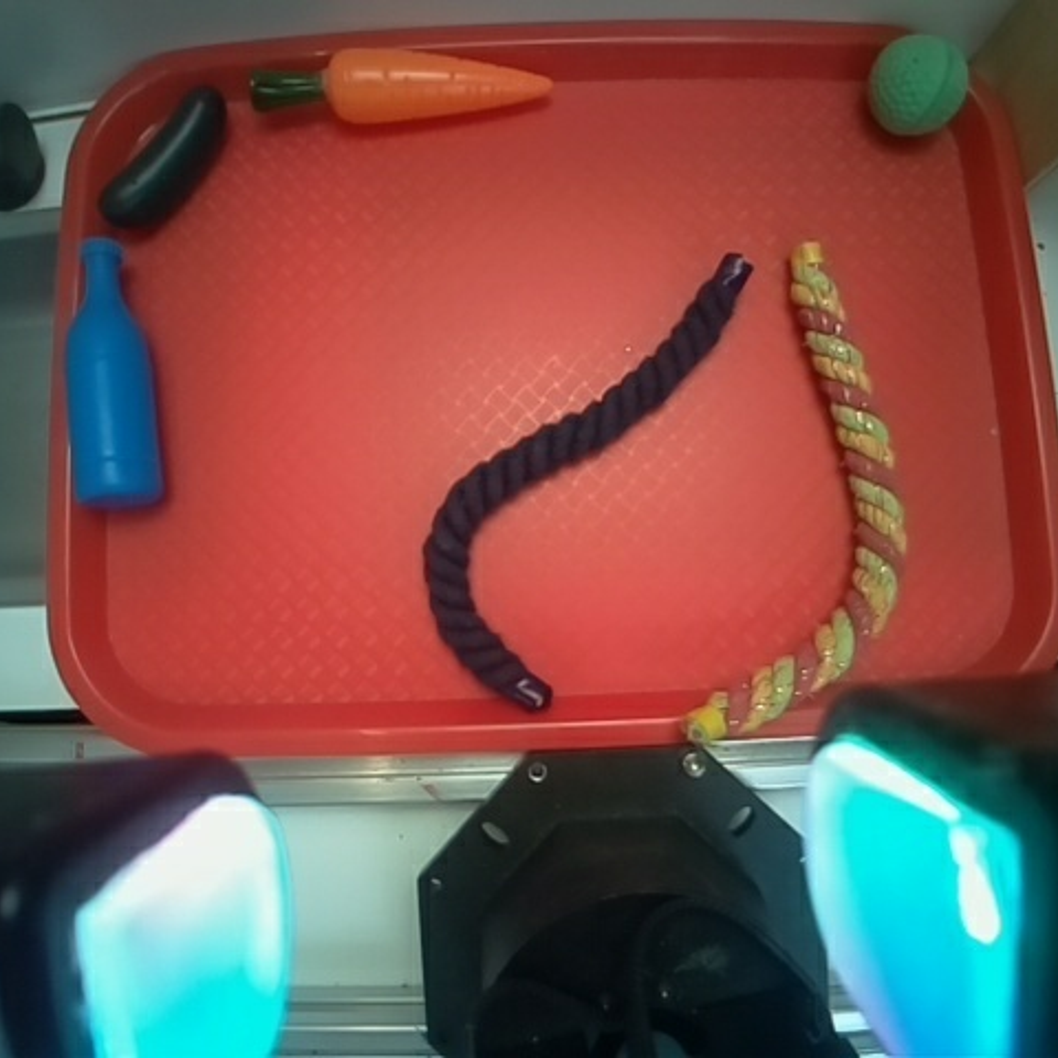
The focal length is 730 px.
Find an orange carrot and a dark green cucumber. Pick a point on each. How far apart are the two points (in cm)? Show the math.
Orange carrot: at (424, 89), depth ~ 29.9 cm
Dark green cucumber: at (166, 155), depth ~ 29.2 cm
Gap across the image ~ 11.2 cm
Depth gap = 29.9 - 29.2 = 0.7 cm
Total distance = sqrt(gap across the image**2 + depth gap**2) = sqrt(11.2**2 + 0.7**2) = 11.2 cm
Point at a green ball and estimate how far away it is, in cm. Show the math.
Location: (918, 84)
Edges: (869, 84), (968, 84)
Apparent span = 968 - 869 = 99 px
Real span ~ 4.2 cm
Depth = focal length * real span / apparent span = 730 * 4.2 / 99 = 31.0 cm
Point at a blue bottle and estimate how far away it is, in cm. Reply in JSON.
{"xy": [111, 408], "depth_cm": 27.4}
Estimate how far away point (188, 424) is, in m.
0.298
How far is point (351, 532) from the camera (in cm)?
29.5
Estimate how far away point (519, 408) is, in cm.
30.0
